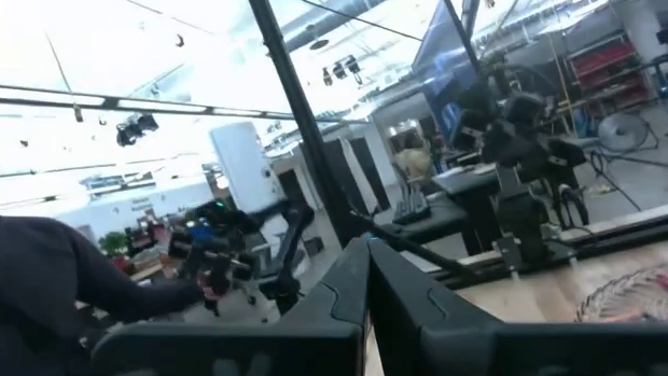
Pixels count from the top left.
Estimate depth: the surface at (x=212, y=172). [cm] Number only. 454.5
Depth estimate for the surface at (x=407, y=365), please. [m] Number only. 0.067
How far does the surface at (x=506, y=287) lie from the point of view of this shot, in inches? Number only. 26.8
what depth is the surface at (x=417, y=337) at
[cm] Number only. 6.1
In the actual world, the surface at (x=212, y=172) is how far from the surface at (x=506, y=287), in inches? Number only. 170.4
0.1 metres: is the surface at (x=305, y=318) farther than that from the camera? no
